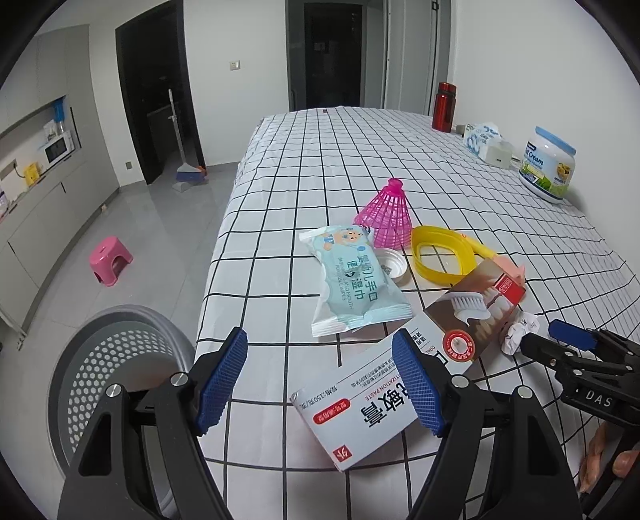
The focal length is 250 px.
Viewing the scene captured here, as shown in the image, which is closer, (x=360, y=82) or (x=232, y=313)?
(x=232, y=313)

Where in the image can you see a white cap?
(390, 265)

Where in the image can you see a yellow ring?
(442, 254)

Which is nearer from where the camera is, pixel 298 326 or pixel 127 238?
pixel 298 326

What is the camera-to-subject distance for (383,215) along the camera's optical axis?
9.32 inches

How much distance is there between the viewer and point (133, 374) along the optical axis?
0.874 ft

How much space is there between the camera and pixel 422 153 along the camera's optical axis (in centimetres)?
47.4

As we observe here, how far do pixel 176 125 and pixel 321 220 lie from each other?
2.115m

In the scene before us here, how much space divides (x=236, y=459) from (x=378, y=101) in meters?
3.407

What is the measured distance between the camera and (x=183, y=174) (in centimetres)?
186.8

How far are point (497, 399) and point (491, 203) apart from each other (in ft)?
1.292

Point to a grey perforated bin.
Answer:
(116,379)

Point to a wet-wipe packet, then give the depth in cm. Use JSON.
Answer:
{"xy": [352, 280], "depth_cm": 17.9}

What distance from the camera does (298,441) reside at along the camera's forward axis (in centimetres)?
12.8

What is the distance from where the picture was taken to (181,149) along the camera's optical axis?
68.93 inches

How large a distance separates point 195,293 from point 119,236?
1163mm

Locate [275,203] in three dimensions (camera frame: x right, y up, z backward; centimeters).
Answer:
(-6.2, 8.8, -32.0)

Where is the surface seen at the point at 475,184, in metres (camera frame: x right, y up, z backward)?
(0.298, 0.161, -0.387)

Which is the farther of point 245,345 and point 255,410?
point 255,410

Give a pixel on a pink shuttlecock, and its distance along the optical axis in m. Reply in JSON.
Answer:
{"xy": [386, 218], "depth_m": 0.237}

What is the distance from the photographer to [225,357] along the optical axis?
0.286 ft

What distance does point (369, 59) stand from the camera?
7.494 ft
